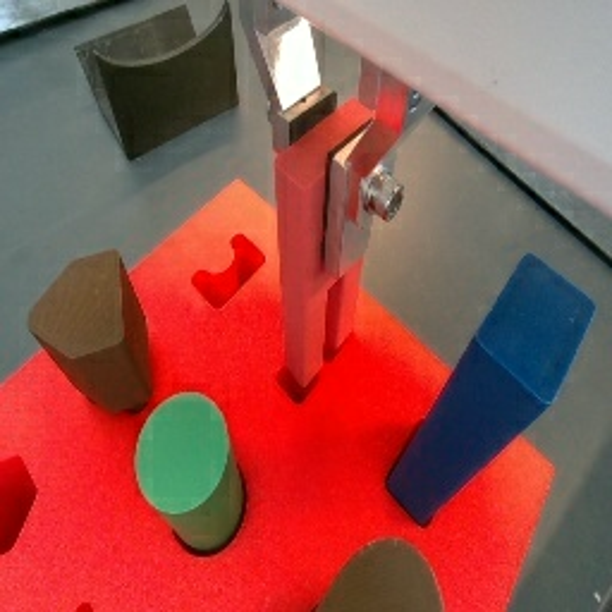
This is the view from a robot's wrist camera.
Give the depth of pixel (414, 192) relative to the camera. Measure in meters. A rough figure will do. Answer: 0.34 meters
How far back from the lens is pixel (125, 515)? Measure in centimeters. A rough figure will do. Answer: 17 centimeters
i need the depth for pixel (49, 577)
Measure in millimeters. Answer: 156 millimeters
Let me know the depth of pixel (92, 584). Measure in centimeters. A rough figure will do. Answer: 15 centimeters
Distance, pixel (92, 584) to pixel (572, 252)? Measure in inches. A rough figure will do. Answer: 15 inches
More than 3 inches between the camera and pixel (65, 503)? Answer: yes
